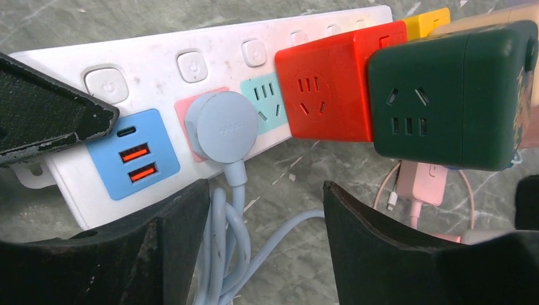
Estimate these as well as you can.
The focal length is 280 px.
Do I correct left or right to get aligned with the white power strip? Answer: left
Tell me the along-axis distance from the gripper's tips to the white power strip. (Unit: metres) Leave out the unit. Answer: 0.027
